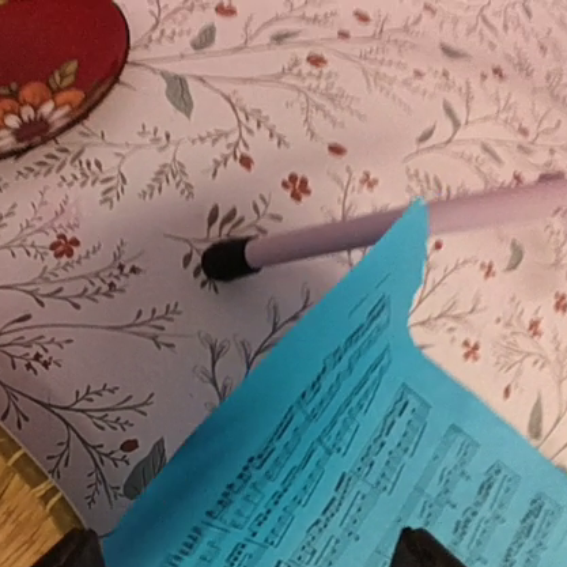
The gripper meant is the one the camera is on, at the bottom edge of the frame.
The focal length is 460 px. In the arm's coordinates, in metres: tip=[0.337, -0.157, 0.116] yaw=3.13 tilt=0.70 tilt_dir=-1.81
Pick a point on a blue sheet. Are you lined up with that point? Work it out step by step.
Blue sheet: pixel (257, 544)
Spot straight below the gripper: (202, 489)
Offset right in the image: about 0.025 m
Offset up in the image: about -0.027 m
Image right, in the arm's axes = (cos(yaw), sin(yaw)) = (cos(3.13), sin(3.13)) = (-1.000, 0.012)
Image up, in the arm's axes = (-sin(yaw), cos(yaw)) = (-0.012, -1.000)
Move = offset right * image right + offset up * image up = 0.025 * (-1.000, 0.012) + (-0.027) * (-0.012, -1.000) = (-0.025, 0.027) m
Target = tip + move = (0.337, -0.157) + (-0.025, 0.027) = (0.312, -0.130) m
Distance to move = sqrt((-0.025)^2 + 0.027^2) = 0.037 m
Lined up (within 0.02 m)? 0.037 >= 0.02, so no
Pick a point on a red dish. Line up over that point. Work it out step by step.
Red dish: pixel (0, 74)
Spot straight below the gripper: (202, 489)
Offset right in the image: about -0.133 m
Offset up in the image: about 0.226 m
Image right, in the arm's axes = (cos(yaw), sin(yaw)) = (cos(3.13), sin(3.13)) = (-1.000, 0.012)
Image up, in the arm's axes = (-sin(yaw), cos(yaw)) = (-0.012, -1.000)
Move = offset right * image right + offset up * image up = -0.133 * (-1.000, 0.012) + 0.226 * (-0.012, -1.000) = (0.130, -0.228) m
Target = tip + move = (0.337, -0.157) + (0.130, -0.228) = (0.467, -0.385) m
Distance to move = sqrt(0.130^2 + (-0.228)^2) = 0.262 m
Lined up before the move (within 0.02 m)? 0.262 >= 0.02, so no
